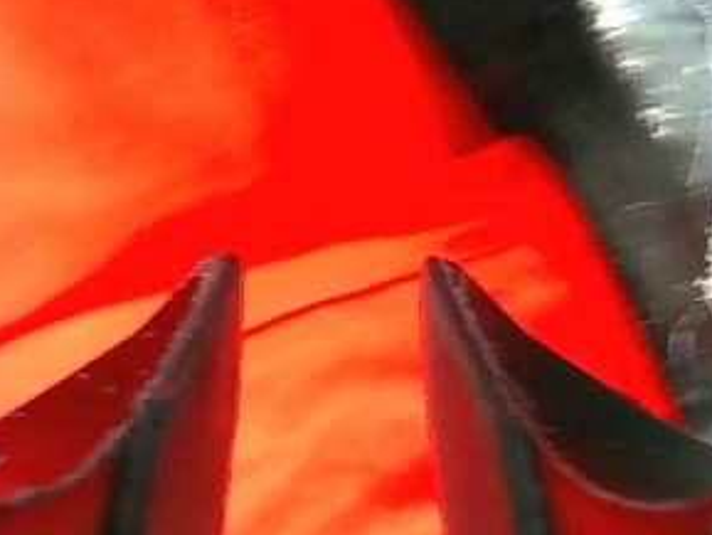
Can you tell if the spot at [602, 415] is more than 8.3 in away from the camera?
No.
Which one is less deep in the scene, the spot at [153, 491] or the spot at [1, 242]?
The spot at [153, 491].
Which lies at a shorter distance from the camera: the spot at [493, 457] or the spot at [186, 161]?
The spot at [493, 457].
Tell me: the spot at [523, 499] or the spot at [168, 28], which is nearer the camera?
The spot at [523, 499].
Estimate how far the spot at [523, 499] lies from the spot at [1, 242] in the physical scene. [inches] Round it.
Around 5 in.
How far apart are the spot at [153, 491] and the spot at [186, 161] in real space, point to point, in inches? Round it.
Around 4 in.
